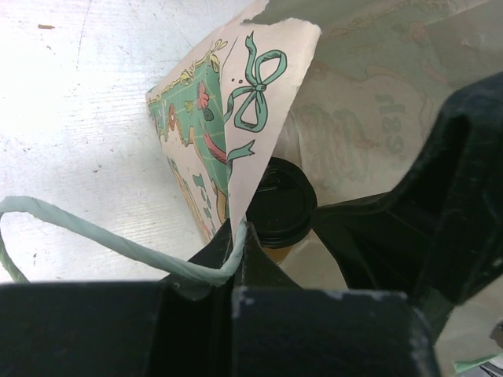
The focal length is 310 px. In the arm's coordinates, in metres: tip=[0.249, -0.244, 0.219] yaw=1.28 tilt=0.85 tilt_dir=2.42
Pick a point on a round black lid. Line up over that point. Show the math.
Round black lid: at (284, 202)
Going straight down, the gripper lands at: (165, 184)
Offset right in the image ~ 0.083 m
Offset up in the image ~ -0.008 m
Image right, in the arm's axes = (cos(yaw), sin(yaw)) = (cos(1.28), sin(1.28)) = (0.287, 0.958)
Image up, in the arm's axes = (-sin(yaw), cos(yaw)) = (-0.958, 0.287)
Move = offset right * image right + offset up * image up = 0.083 * (0.287, 0.958) + (-0.008) * (-0.958, 0.287) = (0.031, 0.077) m
New position = tip + move = (0.249, -0.244) + (0.031, 0.077) = (0.280, -0.167) m
Distance to move = sqrt(0.031**2 + 0.077**2) = 0.083 m
Lined up already (within 0.02 m)? 0.083 >= 0.02, so no
